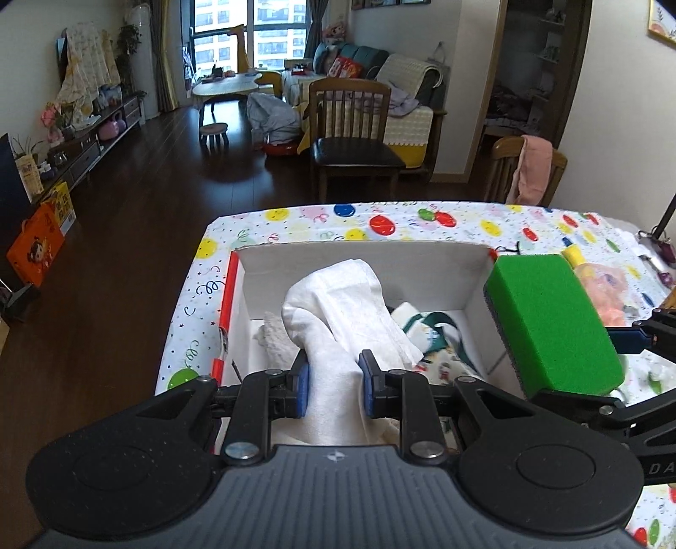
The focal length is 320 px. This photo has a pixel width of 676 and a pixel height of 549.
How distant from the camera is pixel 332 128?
1595mm

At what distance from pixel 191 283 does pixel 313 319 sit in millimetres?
304

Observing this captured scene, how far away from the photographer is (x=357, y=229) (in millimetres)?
495

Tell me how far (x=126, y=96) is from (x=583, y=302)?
4309 millimetres

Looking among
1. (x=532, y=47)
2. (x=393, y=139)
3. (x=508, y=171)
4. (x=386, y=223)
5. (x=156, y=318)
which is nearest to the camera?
(x=386, y=223)

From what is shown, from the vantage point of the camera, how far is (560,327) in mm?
145

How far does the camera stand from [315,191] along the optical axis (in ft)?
5.784

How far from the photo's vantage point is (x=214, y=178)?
207.7 centimetres

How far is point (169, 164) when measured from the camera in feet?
7.443

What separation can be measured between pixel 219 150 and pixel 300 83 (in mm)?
894

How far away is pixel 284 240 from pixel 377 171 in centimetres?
106.2

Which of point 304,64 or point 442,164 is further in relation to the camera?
point 304,64

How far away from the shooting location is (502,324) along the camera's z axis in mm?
176

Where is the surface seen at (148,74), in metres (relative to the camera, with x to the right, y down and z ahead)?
(-2.420, -2.705, 2.922)

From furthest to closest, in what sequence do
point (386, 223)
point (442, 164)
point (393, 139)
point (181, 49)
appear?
point (181, 49)
point (442, 164)
point (393, 139)
point (386, 223)

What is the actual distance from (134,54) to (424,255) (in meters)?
4.418

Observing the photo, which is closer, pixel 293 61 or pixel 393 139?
pixel 393 139

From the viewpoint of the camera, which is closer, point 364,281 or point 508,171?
point 364,281

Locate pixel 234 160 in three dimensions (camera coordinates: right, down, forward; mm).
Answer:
(-790, -956, 2284)

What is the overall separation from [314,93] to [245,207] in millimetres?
779

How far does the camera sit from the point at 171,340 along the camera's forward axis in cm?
33.0

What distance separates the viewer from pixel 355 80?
1.410 m

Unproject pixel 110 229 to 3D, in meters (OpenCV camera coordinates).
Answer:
(-1.425, -0.336, 1.630)
